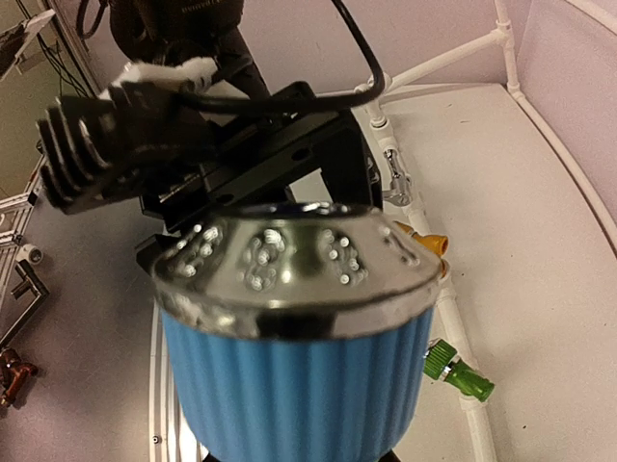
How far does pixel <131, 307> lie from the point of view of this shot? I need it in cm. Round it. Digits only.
47

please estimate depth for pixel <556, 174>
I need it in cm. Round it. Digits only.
53

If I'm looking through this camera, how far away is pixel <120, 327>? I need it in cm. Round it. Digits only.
45

